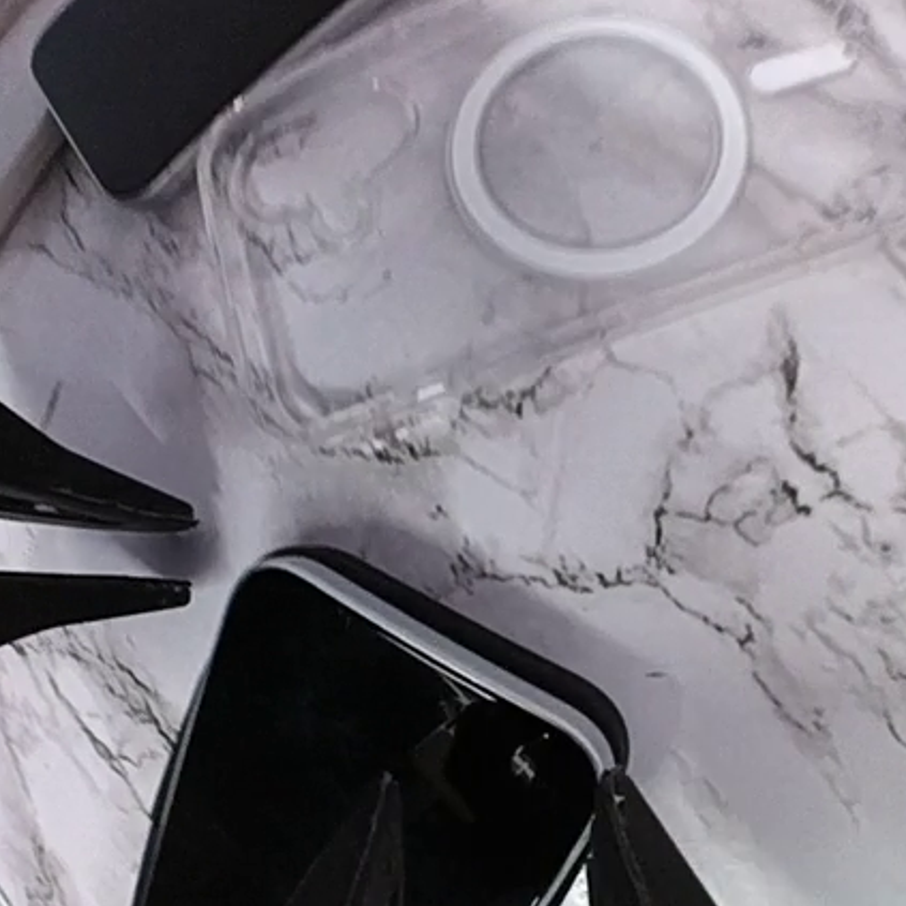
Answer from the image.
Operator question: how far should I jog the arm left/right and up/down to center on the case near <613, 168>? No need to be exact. 22 millimeters right, 77 millimeters up
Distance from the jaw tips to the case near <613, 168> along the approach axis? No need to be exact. 73 millimeters
